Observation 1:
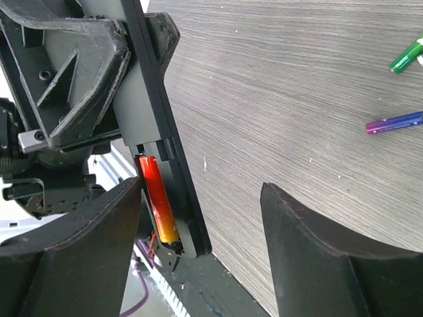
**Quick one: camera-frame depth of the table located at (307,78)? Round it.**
32 centimetres

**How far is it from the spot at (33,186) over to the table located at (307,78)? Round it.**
29 centimetres

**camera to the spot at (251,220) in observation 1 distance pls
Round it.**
37 centimetres

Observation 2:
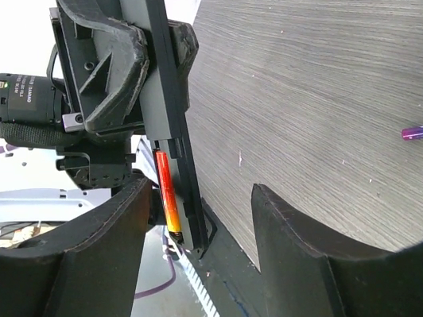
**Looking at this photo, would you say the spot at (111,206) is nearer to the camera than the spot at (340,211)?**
yes

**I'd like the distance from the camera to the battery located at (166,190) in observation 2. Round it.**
15 centimetres

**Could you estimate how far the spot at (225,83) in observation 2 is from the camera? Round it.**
52 centimetres

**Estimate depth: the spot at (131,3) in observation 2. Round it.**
14 centimetres

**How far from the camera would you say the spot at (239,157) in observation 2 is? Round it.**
46 centimetres

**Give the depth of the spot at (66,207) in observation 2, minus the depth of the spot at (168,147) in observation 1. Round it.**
30 centimetres

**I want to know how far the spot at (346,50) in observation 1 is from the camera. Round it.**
29 centimetres

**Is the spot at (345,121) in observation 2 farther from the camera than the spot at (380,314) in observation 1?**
yes

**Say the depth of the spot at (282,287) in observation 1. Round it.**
11 centimetres

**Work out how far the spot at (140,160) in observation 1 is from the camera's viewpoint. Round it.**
14 centimetres

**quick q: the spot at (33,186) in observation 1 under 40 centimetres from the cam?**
yes

